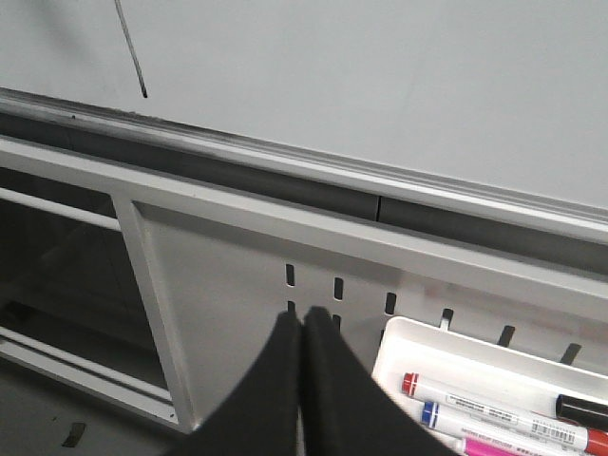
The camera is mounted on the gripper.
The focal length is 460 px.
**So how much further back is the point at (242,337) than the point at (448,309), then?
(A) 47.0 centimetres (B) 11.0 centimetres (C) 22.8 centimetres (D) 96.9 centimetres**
(B) 11.0 centimetres

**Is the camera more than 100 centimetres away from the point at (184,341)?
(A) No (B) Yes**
(A) No

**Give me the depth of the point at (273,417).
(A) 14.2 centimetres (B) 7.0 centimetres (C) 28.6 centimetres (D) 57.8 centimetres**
(B) 7.0 centimetres

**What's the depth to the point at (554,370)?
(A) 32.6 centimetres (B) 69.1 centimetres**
(A) 32.6 centimetres

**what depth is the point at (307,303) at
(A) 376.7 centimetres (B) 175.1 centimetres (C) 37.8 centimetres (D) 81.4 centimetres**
(C) 37.8 centimetres

